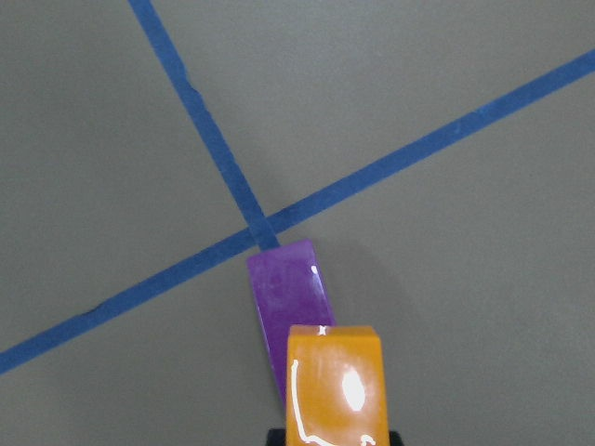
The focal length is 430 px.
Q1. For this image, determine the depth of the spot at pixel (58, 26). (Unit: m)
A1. 0.219 meters.

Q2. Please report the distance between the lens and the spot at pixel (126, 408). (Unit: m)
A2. 0.217 meters.

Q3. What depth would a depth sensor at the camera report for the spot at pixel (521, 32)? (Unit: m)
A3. 0.212 meters.

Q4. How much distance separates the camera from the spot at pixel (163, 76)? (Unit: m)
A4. 0.217 meters.

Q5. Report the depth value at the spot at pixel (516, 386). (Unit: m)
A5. 0.210 meters.

